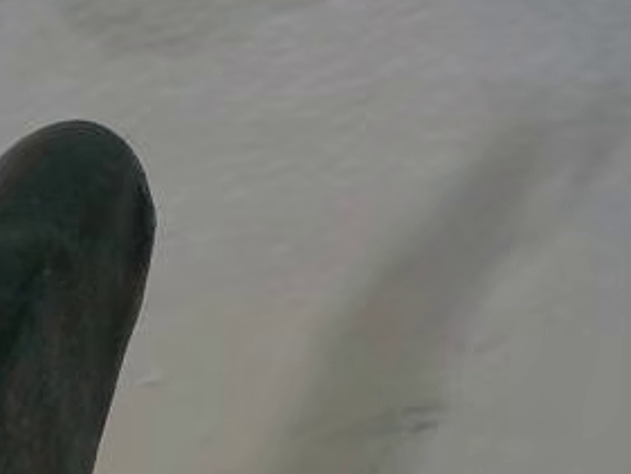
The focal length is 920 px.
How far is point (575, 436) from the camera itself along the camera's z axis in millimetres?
307

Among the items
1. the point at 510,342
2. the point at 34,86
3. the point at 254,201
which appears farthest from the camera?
the point at 510,342

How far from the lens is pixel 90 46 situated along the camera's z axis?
0.201 metres

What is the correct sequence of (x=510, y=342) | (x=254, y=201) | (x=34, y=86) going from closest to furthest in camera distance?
(x=34, y=86) < (x=254, y=201) < (x=510, y=342)

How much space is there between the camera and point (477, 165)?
0.237 meters

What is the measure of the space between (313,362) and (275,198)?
6.0 cm

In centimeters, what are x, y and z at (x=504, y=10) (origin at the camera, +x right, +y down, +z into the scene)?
(4.5, -5.4, 21.1)

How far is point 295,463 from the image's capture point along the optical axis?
29.6 centimetres

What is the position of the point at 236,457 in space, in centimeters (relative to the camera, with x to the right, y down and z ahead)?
(-2.4, 6.7, 28.9)

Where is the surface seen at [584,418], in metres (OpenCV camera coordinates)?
(0.089, 0.060, 0.302)

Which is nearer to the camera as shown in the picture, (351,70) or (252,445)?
(351,70)

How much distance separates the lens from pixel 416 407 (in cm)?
28.9

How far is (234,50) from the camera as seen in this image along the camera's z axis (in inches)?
8.18

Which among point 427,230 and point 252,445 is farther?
point 252,445

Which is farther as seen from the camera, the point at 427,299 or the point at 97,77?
the point at 427,299

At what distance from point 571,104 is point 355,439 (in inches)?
5.02

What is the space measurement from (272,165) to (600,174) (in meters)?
0.090

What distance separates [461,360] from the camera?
0.279 meters

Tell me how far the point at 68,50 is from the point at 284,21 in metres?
0.048

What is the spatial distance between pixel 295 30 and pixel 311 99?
0.019 m

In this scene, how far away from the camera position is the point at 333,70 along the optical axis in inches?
8.46

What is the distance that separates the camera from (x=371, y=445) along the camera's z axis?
29.6 centimetres

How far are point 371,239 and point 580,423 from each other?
110 millimetres
